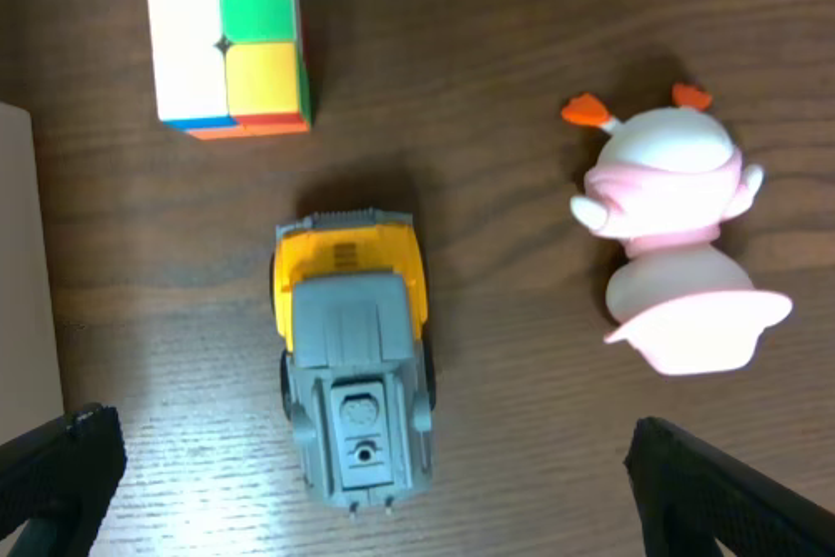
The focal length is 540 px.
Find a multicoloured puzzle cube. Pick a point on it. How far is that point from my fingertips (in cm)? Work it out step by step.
Where the fingertips would meet: at (369, 453), depth ≈ 9.5 cm
Multicoloured puzzle cube: at (227, 22), depth ≈ 18.5 cm
Forward = object depth − fingertip depth = 18.5 − 9.5 = 9.0 cm
Right of the fingertips ≈ -5.0 cm
Down from the fingertips ≈ -11.5 cm
Straight-line distance = √(forward² + right² + down²) = √(9.0² + (-5.0)² + (-11.5)²) = 15.4 cm
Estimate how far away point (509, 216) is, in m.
0.243
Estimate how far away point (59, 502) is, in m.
0.078
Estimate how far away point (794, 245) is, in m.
0.248
